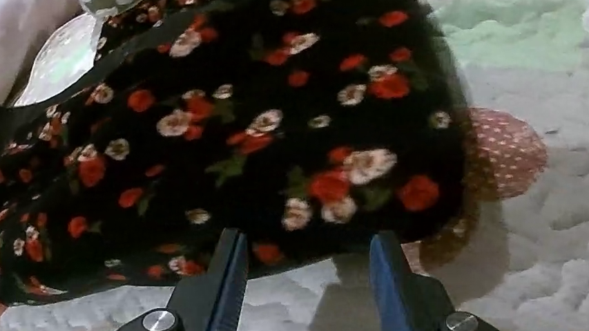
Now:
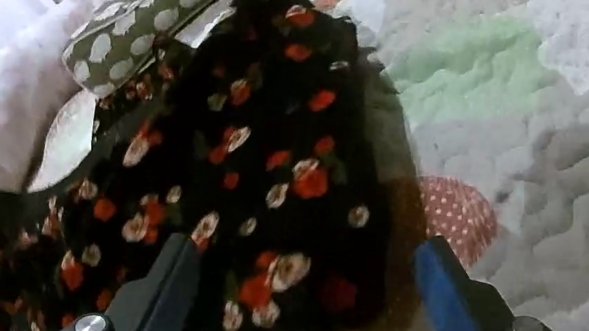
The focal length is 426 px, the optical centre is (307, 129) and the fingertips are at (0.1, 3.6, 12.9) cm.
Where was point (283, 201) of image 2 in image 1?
[360, 100]
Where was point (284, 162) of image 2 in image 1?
[359, 65]
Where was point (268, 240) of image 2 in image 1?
[342, 136]
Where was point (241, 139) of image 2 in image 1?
[306, 43]
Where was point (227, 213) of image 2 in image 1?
[292, 110]
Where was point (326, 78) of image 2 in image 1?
[394, 1]
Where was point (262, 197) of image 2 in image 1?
[333, 96]
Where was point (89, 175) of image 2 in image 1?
[104, 80]
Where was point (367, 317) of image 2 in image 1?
[435, 225]
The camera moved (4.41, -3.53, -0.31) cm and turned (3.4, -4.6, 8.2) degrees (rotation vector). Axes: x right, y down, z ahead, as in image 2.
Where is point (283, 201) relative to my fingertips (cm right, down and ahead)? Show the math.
In image 1: (360, 100)
Lens distortion: small
Without the rotation = (360, 100) rotated by (-3.4, 4.6, -8.2) degrees = (392, 115)
Shift in x = 392 - 283 = 109 px
Pixels from centre = 392 - 307 = 85 px
Depth = (focal length · move right - pixels from centre · move ahead) / shift = (426 · 4.41 - 85 · (-0.31)) / 109 = (1878.66 - (-26.35)) / 109 = 1905.01 / 109 = 17.5 cm
Right of the camera = (x - centre x) · depth / focal length = (283 - 307) · 17.5 / 426 = -1.0 cm
Down from the camera = (y - centre y) · depth / focal length = (201 - 129) · 17.5 / 426 = 3.0 cm
Offset = (right, down, depth) - fingertips = (-1.0, 3.0, 17.5) - (0.1, 3.6, 12.9) = (-1.1, -0.6, 4.6) cm
Is that point where the fingertips would close? no
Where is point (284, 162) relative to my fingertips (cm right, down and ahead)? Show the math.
In image 1: (359, 65)
Lens distortion: small
Without the rotation = (359, 65) rotated by (-3.4, 4.6, -8.2) degrees = (386, 81)
Shift in x = 386 - 284 = 102 px
Pixels from centre = 386 - 307 = 79 px
Depth = (focal length · move right - pixels from centre · move ahead) / shift = (426 · 4.41 - 79 · (-0.31)) / 102 = (1878.66 - (-24.49)) / 102 = 1903.15 / 102 = 18.7 cm
Right of the camera = (x - centre x) · depth / focal length = (284 - 307) · 18.7 / 426 = -1.0 cm
Down from the camera = (y - centre y) · depth / focal length = (162 - 129) · 18.7 / 426 = 1.4 cm
Offset = (right, down, depth) - fingertips = (-1.0, 1.4, 18.7) - (0.1, 3.6, 12.9) = (-1.1, -2.2, 5.8) cm
Is that point where the fingertips would close? no
